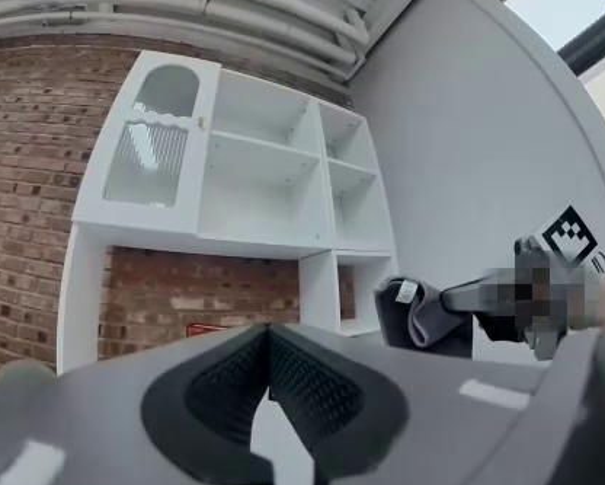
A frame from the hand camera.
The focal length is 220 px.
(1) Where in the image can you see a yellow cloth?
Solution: I can't find the yellow cloth in this picture.
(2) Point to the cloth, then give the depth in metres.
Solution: <416, 315>, 0.241 m
